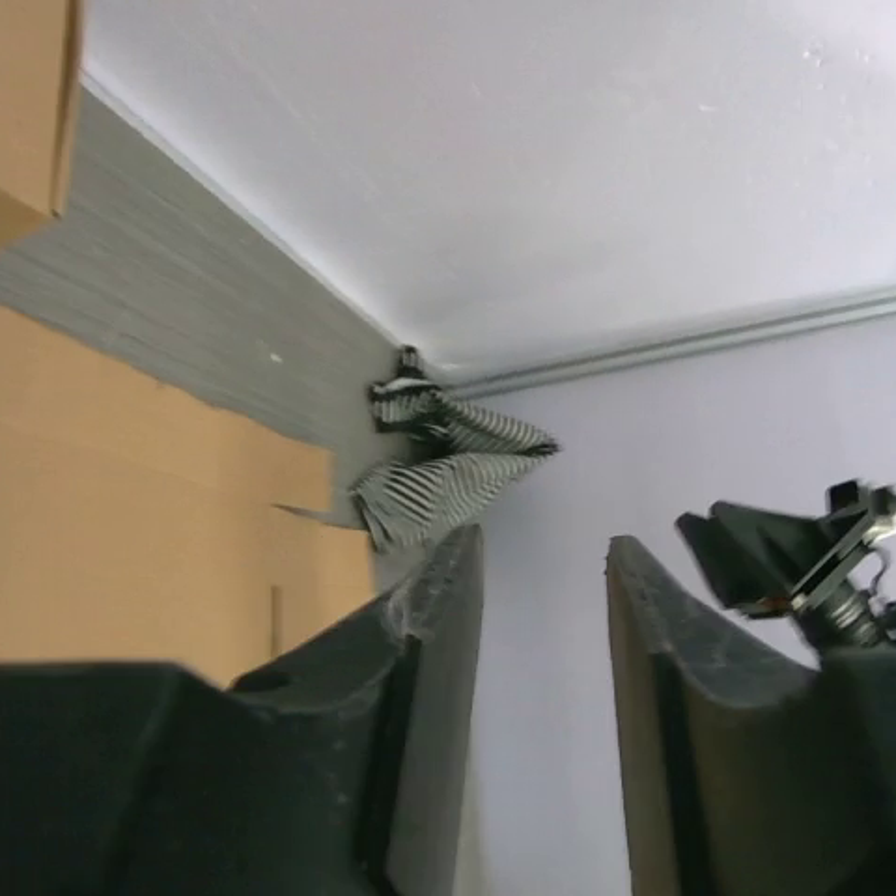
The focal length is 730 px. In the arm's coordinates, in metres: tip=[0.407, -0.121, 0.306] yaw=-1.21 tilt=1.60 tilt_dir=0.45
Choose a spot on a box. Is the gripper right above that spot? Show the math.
Box: pixel (14, 47)
Where the gripper would land: left of the picture
Gap right in the picture ≈ -0.078 m (measured parallel to the ground, though from here the point appears right of the landing spot)
Gap up in the picture ≈ 0.272 m
Picture right, in the arm's axes = (cos(yaw), sin(yaw)) = (cos(-1.21), sin(-1.21)) = (0.353, -0.936)
Picture up, in the arm's axes = (-sin(yaw), cos(yaw)) = (0.936, 0.353)
Move = gap right * picture right + gap up * picture up = -0.078 * (0.353, -0.936) + 0.272 * (0.936, 0.353) = (0.227, 0.169) m
New position = tip + move = (0.407, -0.121) + (0.227, 0.169) = (0.634, 0.048) m
Length of the move = sqrt(0.227^2 + 0.169^2) = 0.283 m
Lined up (within 0.02 m)? 0.283 >= 0.02, so no
